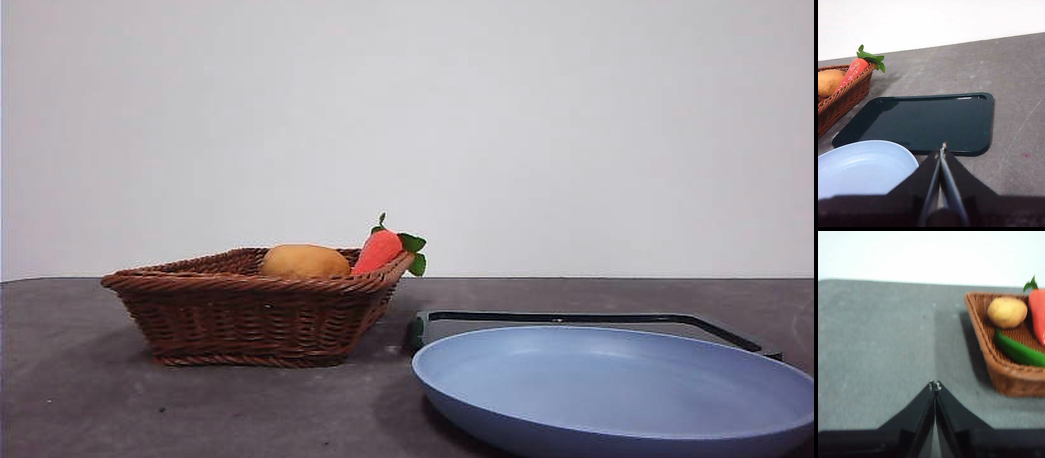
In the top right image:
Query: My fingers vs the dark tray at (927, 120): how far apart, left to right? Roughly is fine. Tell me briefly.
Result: From here, 0.02 m to the left.
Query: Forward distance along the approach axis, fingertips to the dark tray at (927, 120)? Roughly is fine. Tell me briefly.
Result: 0.23 m or so.
